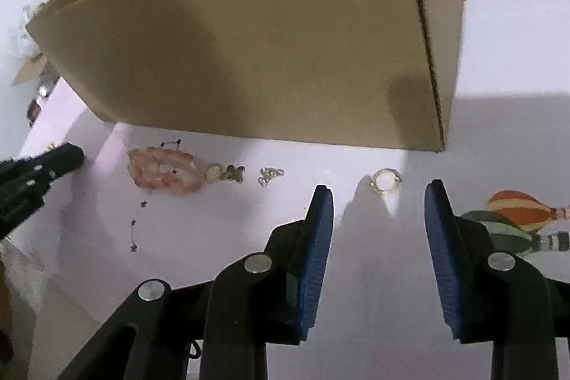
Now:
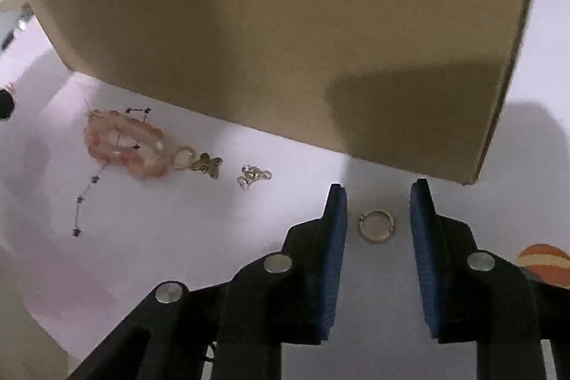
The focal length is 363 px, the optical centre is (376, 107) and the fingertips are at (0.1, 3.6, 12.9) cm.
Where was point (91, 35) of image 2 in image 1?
[119, 91]
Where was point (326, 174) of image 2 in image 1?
[326, 164]
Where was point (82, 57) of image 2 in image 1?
[114, 110]
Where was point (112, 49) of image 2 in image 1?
[138, 100]
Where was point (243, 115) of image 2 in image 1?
[253, 131]
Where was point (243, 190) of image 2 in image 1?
[263, 187]
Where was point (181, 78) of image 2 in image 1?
[202, 108]
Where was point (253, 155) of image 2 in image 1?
[267, 159]
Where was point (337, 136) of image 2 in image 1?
[328, 132]
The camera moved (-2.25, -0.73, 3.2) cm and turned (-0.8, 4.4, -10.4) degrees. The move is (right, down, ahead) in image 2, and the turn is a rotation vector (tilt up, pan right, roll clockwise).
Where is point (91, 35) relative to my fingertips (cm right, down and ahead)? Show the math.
In image 1: (119, 91)
Lens distortion: too large to triangulate
Estimated depth ≈ 14.6 cm
Right of the camera ≈ -15.1 cm
Down from the camera ≈ -3.9 cm
Offset = (right, down, depth) - fingertips = (-15.1, -3.9, 14.6) - (0.1, 3.6, 12.9) = (-15.2, -7.5, 1.7) cm
Would the fingertips close on that exact spot? no
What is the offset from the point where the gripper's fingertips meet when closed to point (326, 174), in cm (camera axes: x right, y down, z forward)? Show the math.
In image 1: (326, 164)
Lens distortion: small
With the camera's turn undone = (326, 164) rotated by (0.8, -4.4, 10.4) degrees = (288, 147)
Shift in x = 288 - 326 = -38 px
Pixels from centre = 288 - 376 = -88 px
Depth = (focal length * move right - pixels from centre * move ahead) / shift = (363 * (-2.25) - (-88) * 3.2) / (-38) = (-816.75 - (-281.6)) / (-38) = -535.15 / (-38) = 14.1 cm
Right of the camera = (x - centre x) * depth / focal length = (326 - 376) * 14.1 / 363 = -1.9 cm
Down from the camera = (y - centre y) * depth / focal length = (174 - 107) * 14.1 / 363 = 2.6 cm
Offset = (right, down, depth) - fingertips = (-1.9, 2.6, 14.1) - (0.1, 3.6, 12.9) = (-2.0, -1.0, 1.2) cm
Would the fingertips close on that exact spot? maybe
